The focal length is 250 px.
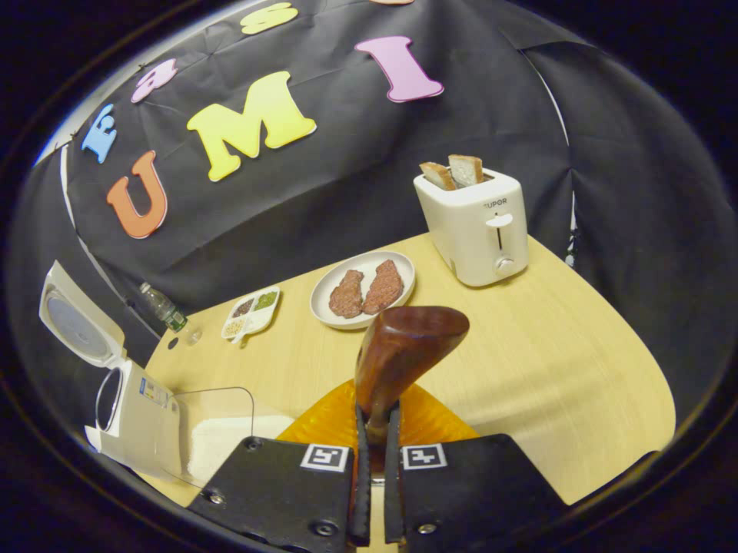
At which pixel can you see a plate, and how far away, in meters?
[338,319], 0.415 meters

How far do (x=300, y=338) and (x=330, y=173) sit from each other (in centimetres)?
50.1

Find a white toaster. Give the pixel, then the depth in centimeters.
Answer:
(480,223), 28.6 centimeters

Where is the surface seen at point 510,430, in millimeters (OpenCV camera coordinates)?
(139, 171, 167)

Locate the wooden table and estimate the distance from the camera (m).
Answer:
[553,369], 0.199 m

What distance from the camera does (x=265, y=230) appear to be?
2.283ft

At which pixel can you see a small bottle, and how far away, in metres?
(163,307), 0.472 metres

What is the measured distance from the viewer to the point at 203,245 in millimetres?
685

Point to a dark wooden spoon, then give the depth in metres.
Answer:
[407, 346], 0.071 metres

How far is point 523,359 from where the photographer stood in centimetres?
22.9

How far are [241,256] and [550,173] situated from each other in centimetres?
108.1

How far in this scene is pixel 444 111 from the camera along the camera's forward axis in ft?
1.75

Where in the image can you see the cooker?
(127, 403)

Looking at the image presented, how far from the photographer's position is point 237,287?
0.78m

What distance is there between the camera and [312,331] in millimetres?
424

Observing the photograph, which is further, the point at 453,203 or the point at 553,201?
the point at 553,201

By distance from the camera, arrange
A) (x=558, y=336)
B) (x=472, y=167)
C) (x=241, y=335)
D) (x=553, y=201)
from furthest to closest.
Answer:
(x=553, y=201) > (x=241, y=335) > (x=472, y=167) > (x=558, y=336)

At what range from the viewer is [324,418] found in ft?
0.30

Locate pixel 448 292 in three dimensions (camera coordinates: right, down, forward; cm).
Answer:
(12.7, 2.8, 38.1)

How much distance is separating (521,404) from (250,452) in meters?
0.25

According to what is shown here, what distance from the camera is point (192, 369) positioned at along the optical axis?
0.45 meters

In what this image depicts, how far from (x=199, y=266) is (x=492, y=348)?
880mm

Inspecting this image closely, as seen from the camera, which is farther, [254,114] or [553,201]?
[553,201]
